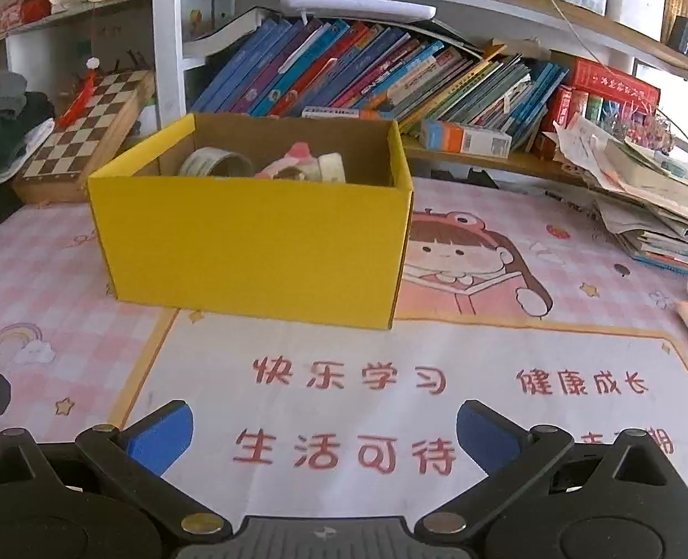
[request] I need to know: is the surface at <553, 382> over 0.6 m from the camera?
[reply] no
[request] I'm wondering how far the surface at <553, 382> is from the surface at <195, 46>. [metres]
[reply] approximately 0.658 m
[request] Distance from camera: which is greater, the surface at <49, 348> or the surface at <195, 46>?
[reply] the surface at <195, 46>
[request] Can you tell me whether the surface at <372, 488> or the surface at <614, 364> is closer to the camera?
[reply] the surface at <372, 488>
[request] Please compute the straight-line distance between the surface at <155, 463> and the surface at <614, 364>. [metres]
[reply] approximately 0.364 m
